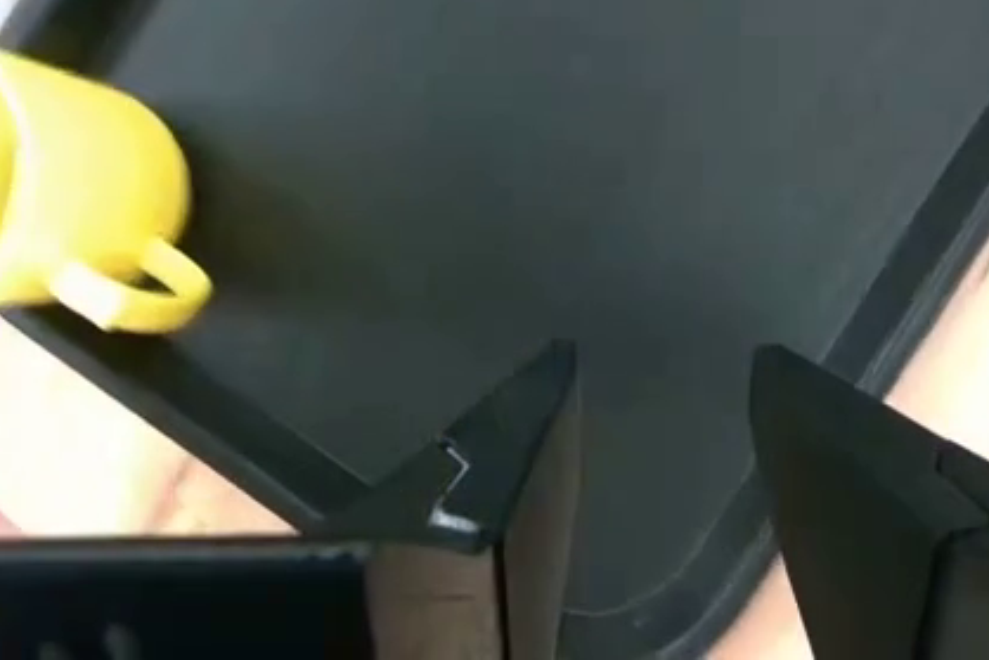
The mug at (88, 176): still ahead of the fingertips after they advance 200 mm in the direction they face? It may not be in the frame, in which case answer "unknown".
no
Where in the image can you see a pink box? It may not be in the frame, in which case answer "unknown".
unknown
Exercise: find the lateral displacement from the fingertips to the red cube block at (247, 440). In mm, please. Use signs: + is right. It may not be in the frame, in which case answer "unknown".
unknown
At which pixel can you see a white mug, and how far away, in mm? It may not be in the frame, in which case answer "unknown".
unknown
